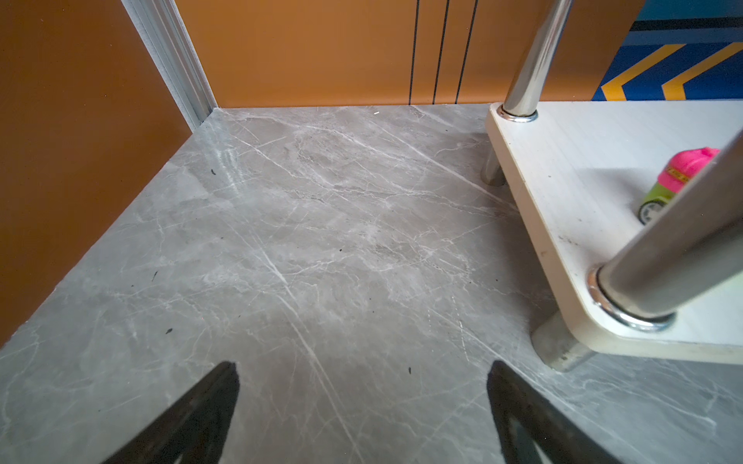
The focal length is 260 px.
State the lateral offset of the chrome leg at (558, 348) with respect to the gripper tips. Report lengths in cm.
Right 10.8 centimeters
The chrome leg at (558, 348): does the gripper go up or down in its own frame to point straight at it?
Down
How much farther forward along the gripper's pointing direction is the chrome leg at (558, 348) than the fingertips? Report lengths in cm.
3.7 centimeters
